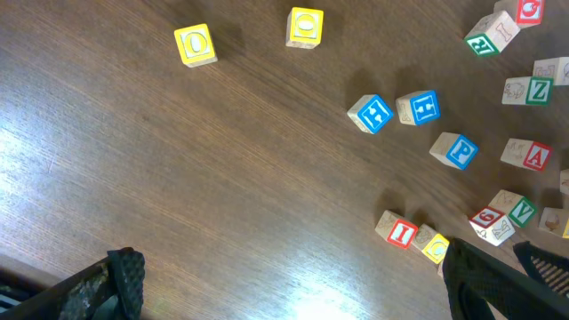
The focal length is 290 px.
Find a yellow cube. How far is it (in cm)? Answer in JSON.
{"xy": [194, 43], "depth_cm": 26.2}
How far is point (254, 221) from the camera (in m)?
0.336
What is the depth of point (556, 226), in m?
0.370
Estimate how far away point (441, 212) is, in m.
0.367
